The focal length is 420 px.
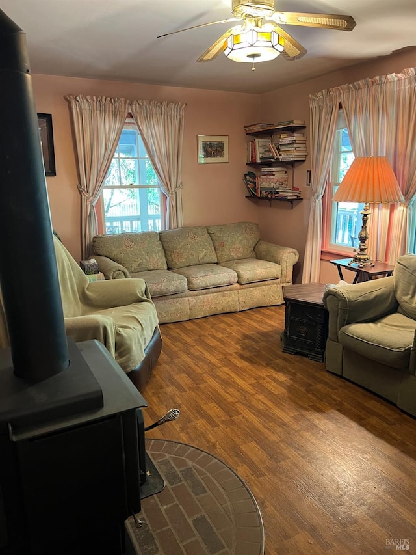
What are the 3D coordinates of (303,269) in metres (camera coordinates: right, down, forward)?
(1.06, -0.09, 4.70)

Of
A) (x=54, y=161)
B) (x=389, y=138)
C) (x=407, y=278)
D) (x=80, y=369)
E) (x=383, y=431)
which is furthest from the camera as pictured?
(x=54, y=161)

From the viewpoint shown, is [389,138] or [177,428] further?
[389,138]

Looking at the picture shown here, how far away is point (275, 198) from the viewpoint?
4871 millimetres

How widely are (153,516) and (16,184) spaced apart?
140 centimetres

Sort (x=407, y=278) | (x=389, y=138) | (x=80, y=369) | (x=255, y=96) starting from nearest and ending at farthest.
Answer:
(x=80, y=369), (x=407, y=278), (x=389, y=138), (x=255, y=96)

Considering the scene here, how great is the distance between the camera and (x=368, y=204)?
11.7 feet

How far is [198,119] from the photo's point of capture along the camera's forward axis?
193 inches

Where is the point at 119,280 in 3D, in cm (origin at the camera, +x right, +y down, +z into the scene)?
(-68, 3, 327)

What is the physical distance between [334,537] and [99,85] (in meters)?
4.30

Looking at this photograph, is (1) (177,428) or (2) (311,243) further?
(2) (311,243)

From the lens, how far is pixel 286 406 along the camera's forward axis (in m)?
2.64

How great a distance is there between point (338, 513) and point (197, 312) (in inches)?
104

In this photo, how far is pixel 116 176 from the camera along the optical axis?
4.65 metres

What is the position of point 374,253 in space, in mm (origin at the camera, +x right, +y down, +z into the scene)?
(1530, -222, 3881)

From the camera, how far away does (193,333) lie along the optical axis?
12.9 feet

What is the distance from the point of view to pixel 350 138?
391cm

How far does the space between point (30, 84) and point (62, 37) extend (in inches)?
84.3

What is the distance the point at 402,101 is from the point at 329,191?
1193mm

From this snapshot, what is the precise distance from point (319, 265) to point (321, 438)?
8.20ft

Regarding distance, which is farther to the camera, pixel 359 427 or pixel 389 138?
pixel 389 138

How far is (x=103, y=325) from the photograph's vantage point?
244cm

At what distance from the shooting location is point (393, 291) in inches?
121
